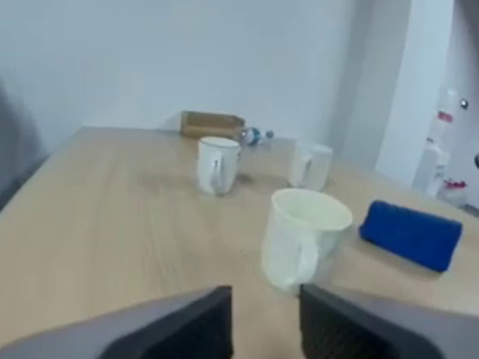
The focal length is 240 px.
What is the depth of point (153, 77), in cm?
80.5
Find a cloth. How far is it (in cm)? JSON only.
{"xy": [410, 235], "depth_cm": 30.2}
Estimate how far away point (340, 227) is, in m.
0.217
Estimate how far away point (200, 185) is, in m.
0.433
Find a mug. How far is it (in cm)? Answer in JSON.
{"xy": [302, 235], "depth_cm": 21.4}
